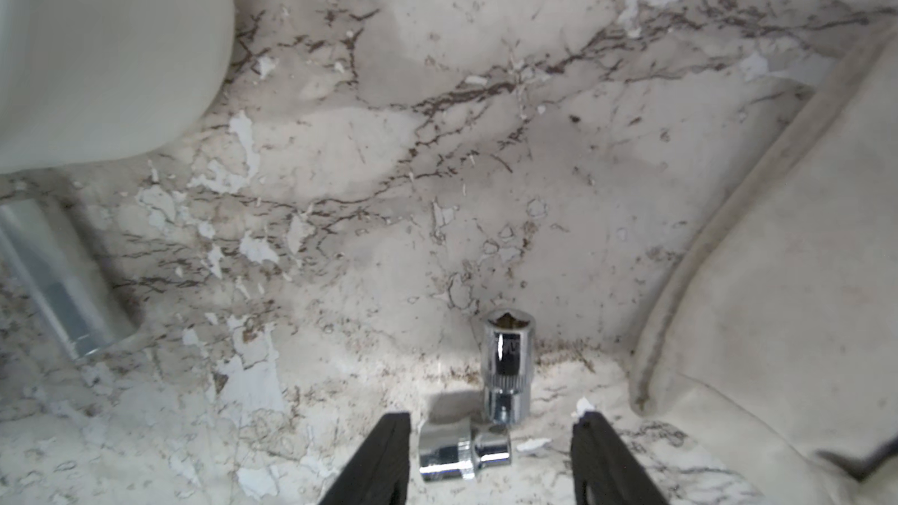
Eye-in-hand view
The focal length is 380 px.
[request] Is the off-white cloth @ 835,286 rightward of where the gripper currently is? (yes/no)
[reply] Yes.
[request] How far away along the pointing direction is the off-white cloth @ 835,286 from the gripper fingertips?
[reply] 3.3 cm.
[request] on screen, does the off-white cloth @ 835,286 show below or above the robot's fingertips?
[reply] Above.
